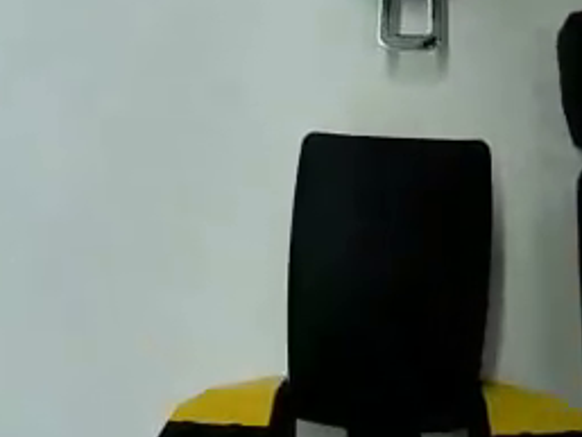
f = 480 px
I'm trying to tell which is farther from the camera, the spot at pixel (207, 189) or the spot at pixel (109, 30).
the spot at pixel (109, 30)

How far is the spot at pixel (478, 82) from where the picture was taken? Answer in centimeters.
15.3 cm

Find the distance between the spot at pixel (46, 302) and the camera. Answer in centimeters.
16.2 cm

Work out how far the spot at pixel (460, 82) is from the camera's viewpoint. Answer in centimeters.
15.4 cm

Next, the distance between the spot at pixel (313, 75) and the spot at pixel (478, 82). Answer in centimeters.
5.9 cm

